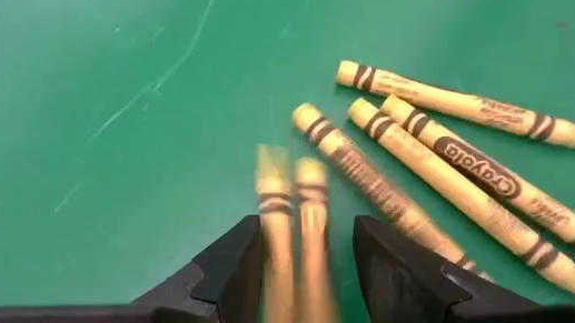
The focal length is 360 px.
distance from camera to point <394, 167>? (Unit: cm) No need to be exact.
13 cm
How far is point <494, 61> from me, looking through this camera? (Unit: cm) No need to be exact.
14 cm
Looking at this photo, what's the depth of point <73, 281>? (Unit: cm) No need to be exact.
12 cm
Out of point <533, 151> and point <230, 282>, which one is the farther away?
point <533, 151>
